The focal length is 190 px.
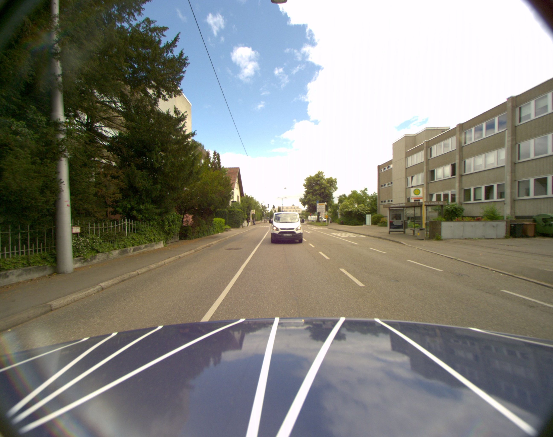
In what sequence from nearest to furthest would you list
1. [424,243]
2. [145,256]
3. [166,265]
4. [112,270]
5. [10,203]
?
[10,203] < [112,270] < [166,265] < [145,256] < [424,243]

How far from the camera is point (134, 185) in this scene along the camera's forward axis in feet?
25.3

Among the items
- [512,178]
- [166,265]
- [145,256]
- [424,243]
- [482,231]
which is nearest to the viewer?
[166,265]

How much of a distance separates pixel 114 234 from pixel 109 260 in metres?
1.10

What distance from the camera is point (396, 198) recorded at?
34.4 metres

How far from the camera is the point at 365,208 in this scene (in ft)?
129

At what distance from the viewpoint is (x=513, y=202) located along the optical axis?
17334 millimetres

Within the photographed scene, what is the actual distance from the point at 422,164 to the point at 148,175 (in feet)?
111

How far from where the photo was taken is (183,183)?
33.0ft

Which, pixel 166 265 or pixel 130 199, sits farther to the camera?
pixel 130 199

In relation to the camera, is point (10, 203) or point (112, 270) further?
point (112, 270)

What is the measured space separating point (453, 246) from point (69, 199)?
50.3ft

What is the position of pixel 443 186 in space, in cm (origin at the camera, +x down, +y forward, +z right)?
(-440, 2484, 2117)

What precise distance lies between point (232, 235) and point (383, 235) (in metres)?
13.0

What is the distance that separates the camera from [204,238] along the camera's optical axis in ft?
51.7

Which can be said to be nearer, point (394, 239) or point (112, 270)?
point (112, 270)

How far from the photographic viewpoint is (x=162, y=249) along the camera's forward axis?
10.2m

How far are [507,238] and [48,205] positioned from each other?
19.7 meters

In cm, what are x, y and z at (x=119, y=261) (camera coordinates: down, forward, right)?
(156, 742, -606)

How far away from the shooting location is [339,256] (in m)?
7.90

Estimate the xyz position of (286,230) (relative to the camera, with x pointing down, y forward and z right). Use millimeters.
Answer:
(641, 12070, 543)

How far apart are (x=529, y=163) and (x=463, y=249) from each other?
15.8 m

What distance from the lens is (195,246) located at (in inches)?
451
